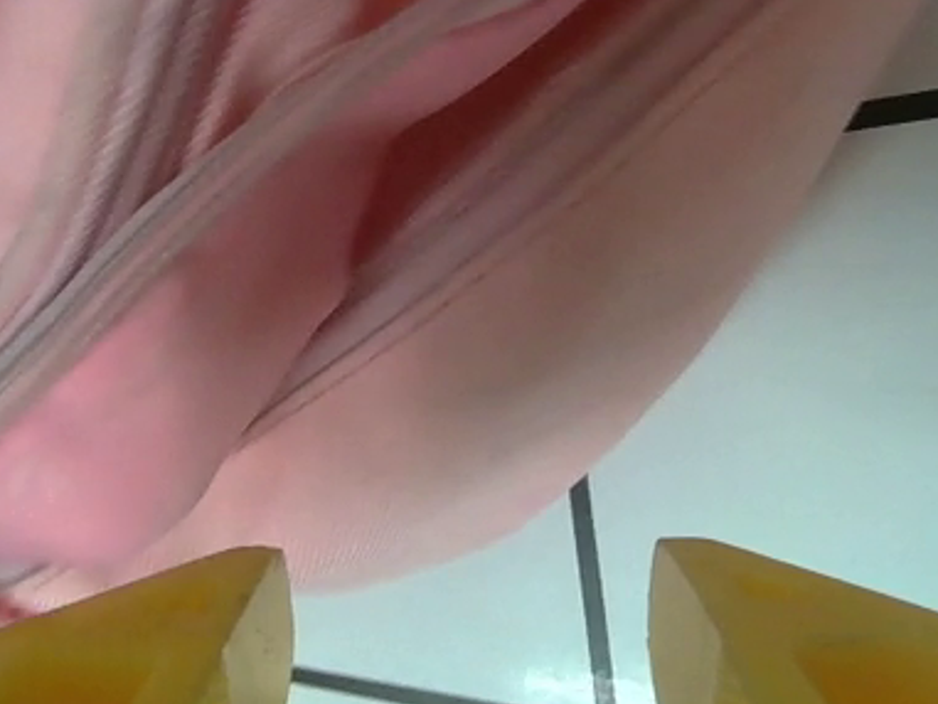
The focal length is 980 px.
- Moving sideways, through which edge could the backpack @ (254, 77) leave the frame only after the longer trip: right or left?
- right
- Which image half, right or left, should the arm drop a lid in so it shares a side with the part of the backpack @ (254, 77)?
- left
